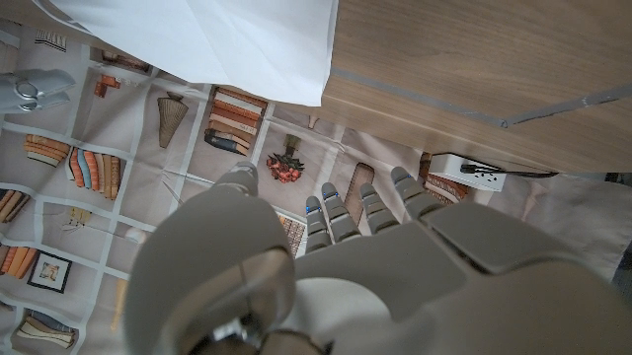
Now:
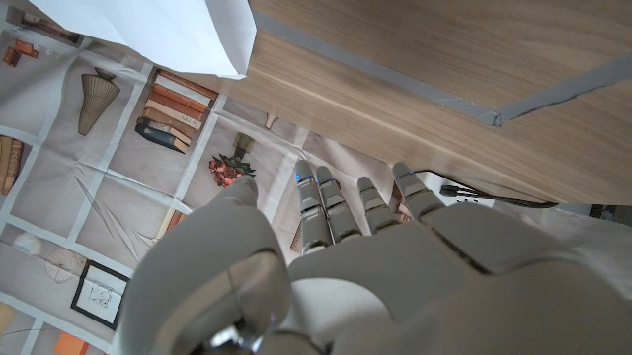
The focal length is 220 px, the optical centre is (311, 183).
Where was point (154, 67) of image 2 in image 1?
[213, 86]
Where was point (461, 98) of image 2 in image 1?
[478, 112]
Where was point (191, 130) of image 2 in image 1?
[248, 136]
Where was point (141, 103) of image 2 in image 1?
[206, 117]
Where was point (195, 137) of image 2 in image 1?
[252, 141]
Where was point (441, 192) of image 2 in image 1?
[462, 170]
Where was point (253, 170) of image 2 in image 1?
[302, 164]
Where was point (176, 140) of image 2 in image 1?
[237, 145]
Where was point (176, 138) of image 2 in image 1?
[237, 143]
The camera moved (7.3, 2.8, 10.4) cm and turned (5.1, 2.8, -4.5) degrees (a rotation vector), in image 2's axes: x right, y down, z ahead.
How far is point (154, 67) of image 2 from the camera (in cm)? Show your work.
In image 1: (213, 86)
Lens distortion: small, but non-square pixels can throw off triangulation
Depth by eye ≈ 47.1 cm
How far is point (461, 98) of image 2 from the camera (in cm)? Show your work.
In image 1: (478, 112)
Lens distortion: small, but non-square pixels can throw off triangulation
Depth by eye ≈ 19.4 cm
